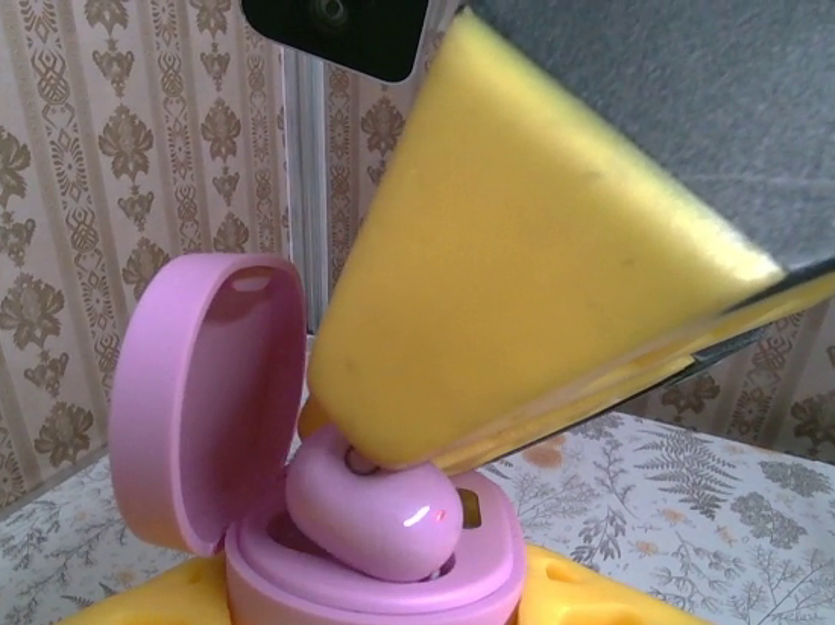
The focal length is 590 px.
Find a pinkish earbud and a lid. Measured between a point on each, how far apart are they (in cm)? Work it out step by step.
Pinkish earbud: at (389, 524), depth: about 6.4 cm
Lid: at (172, 477), depth: about 6.7 cm
Difference across the image: about 2.5 cm
Depth difference = 6.7 - 6.4 = 0.3 cm
Distance = sqrt(difference across the image^2 + depth difference^2) = sqrt(2.5^2 + 0.3^2) = 2.5 cm
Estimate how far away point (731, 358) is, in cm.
66.8
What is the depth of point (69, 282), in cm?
58.0
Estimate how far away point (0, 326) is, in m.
0.530
